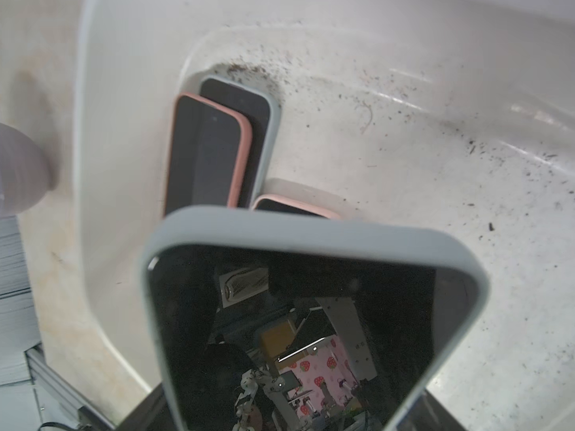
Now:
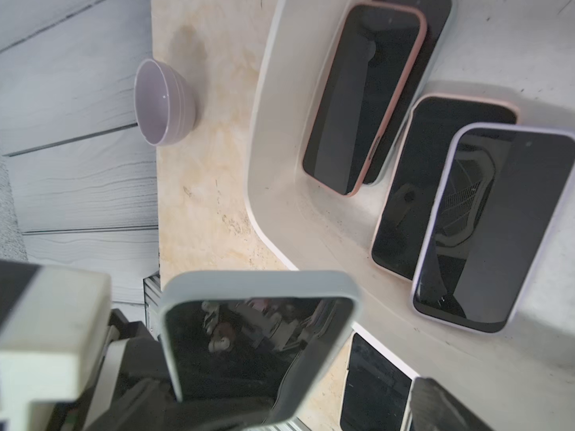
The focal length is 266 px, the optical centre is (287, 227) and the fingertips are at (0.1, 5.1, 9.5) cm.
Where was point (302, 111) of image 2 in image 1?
[151, 195]
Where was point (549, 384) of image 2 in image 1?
out of view
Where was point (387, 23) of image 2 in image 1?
[212, 120]
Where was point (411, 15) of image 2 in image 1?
[231, 117]
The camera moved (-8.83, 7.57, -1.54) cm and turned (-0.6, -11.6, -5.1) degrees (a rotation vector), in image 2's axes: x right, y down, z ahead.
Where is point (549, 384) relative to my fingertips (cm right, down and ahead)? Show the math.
In image 1: out of view, so can't triangulate
Estimated depth ≈ 19.7 cm
Right of the camera ≈ 19.5 cm
Down from the camera ≈ 10.8 cm
Offset = (right, down, depth) - fingertips = (19.5, 10.8, 19.7) - (0.1, 5.1, 9.5) = (19.4, 5.7, 10.2) cm
Between the fingers? no
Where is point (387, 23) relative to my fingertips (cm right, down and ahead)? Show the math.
In image 1: (212, 120)
Lens distortion: small
Without the rotation = (212, 120) rotated by (0.6, 11.6, 5.1) degrees = (277, 116)
Parallax in x = 277 - 387 = -110 px
Pixels from centre = 277 - 287 = -10 px
Depth = (focal length * move right - pixels from centre * move ahead) / parallax = (266 * (-8.83) - (-10) * (-1.54)) / (-110) = (-2348.78 - 15.4) / (-110) = -2364.18 / (-110) = 21.5 cm
Right of the camera ≈ 8.0 cm
Down from the camera ≈ -15.5 cm
Offset = (right, down, depth) - fingertips = (8.0, -15.5, 21.5) - (0.1, 5.1, 9.5) = (7.9, -20.6, 12.0) cm
Between the fingers? no
